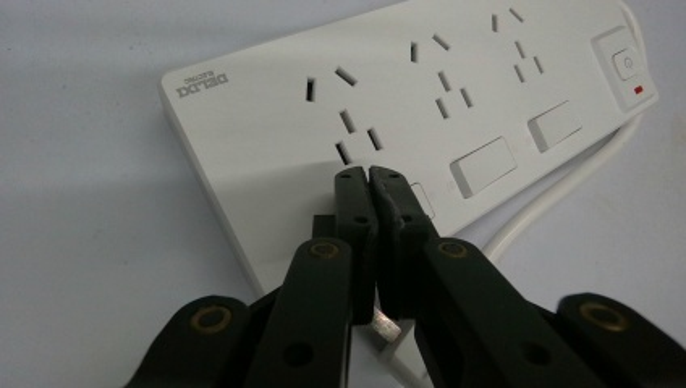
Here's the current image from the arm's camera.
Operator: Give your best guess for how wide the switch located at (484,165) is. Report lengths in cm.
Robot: 1.4 cm.
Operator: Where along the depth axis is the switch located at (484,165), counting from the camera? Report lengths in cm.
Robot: 13.3 cm.
